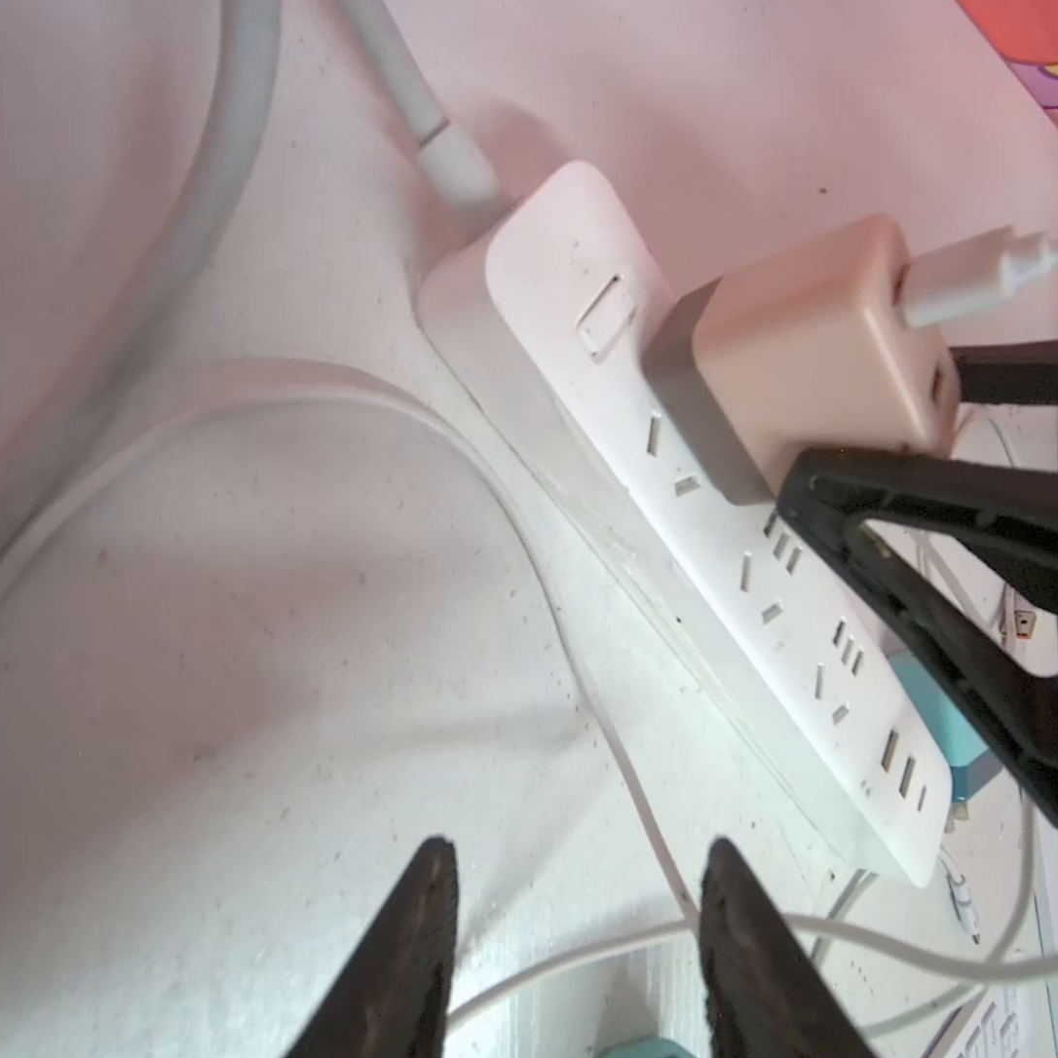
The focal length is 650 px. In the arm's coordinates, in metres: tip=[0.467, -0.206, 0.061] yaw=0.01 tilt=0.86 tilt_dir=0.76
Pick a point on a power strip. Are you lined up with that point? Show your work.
Power strip: at (545, 305)
Going straight down, the gripper lands at: (431, 794)
Offset right in the picture ≈ 0.010 m
Offset up in the picture ≈ 0.088 m
Picture right, in the arm's axes = (cos(yaw), sin(yaw)) = (cos(0.01), sin(0.01)) = (1.000, 0.010)
Picture up, in the arm's axes = (-sin(yaw), cos(yaw)) = (-0.010, 1.000)
Move = offset right × picture right + offset up × picture up = 0.010 × (1.000, 0.010) + 0.088 × (-0.010, 1.000) = (0.009, 0.088) m
Target = tip + move = (0.467, -0.206) + (0.009, 0.088) = (0.476, -0.118) m
Length of the move = √(0.009² + 0.088²) = 0.088 m
Lined up (within 0.02 m)? 0.088 ≥ 0.02, so no
